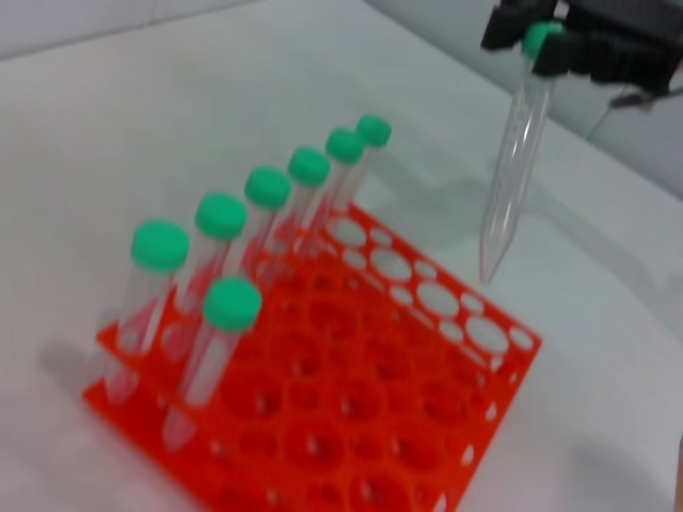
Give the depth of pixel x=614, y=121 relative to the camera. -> Approximately 33.2 in
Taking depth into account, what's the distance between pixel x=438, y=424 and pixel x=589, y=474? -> Approximately 5.8 in
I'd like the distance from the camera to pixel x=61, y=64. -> Approximately 20.1 in
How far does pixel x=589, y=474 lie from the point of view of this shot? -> Approximately 16.5 in
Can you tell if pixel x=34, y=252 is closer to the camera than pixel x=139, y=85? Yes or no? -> Yes
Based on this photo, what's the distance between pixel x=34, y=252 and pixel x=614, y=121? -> Approximately 28.7 in
